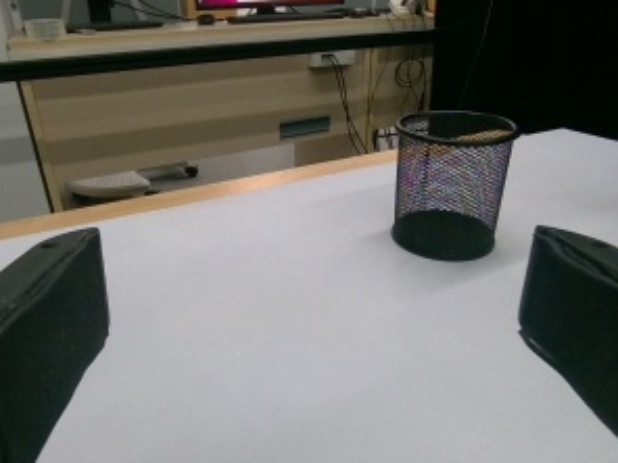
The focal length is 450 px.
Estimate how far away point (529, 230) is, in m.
0.394
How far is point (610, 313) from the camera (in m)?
0.070
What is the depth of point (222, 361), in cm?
26.3
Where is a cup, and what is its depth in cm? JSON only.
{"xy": [456, 142], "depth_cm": 31.2}
